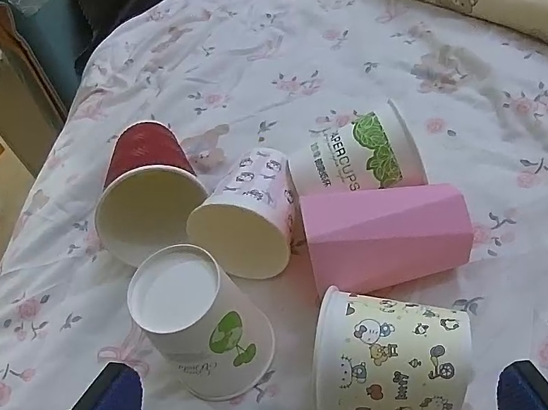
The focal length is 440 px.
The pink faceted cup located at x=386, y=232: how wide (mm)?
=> 57
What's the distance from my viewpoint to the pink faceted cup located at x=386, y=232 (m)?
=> 0.238
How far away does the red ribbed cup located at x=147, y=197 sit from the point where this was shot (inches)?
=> 11.2
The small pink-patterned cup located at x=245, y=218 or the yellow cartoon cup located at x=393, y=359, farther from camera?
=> small pink-patterned cup
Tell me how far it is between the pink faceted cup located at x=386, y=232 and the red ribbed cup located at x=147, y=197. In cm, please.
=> 16.5
